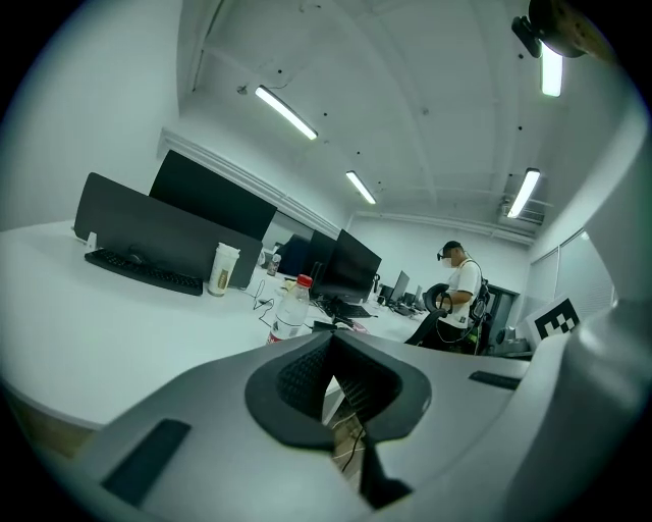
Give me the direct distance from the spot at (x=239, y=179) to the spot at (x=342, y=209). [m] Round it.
The distance is about 2.9 m.
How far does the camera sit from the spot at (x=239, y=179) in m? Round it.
Looks like 2.5 m.
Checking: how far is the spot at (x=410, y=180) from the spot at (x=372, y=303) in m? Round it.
They're about 3.0 m apart.
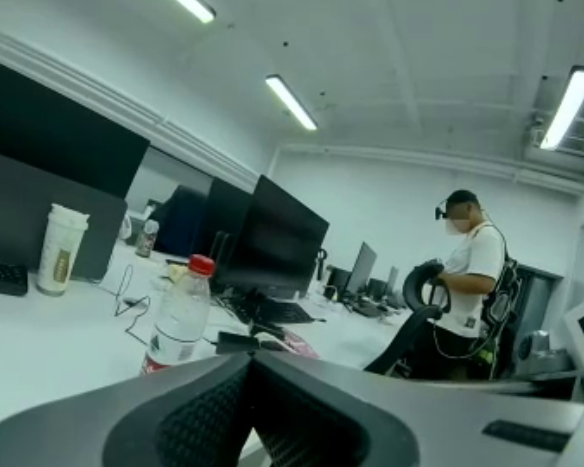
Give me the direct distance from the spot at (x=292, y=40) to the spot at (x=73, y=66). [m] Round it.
The distance is about 2.5 m.
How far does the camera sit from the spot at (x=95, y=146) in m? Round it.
Looks like 0.6 m.
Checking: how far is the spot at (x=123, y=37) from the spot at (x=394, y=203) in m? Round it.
They're about 4.2 m apart.
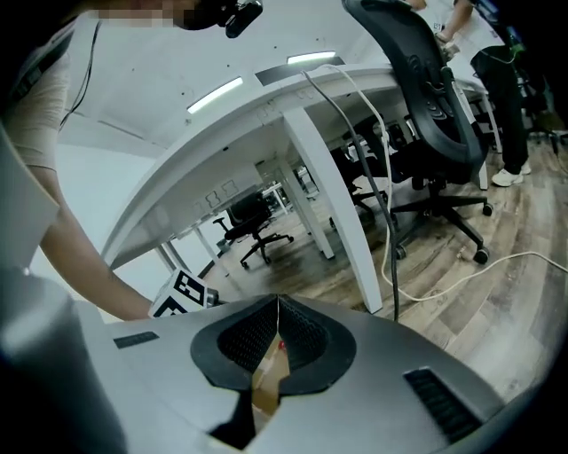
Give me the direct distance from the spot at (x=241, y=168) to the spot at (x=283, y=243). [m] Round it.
The distance is about 1.1 m.
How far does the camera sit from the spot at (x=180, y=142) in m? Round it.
Looks like 0.2 m.
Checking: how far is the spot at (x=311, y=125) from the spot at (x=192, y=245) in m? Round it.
They're about 2.6 m apart.
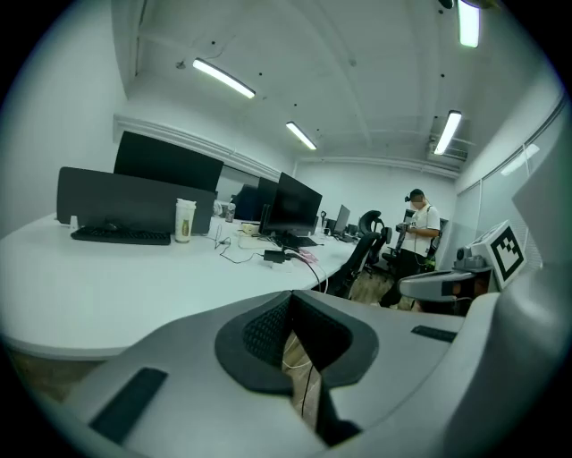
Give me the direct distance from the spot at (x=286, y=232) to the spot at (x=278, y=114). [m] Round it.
The distance is about 3.3 m.
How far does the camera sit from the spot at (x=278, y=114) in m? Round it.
Looks like 2.8 m.
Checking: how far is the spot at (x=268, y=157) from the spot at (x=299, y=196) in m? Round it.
They're about 3.3 m apart.
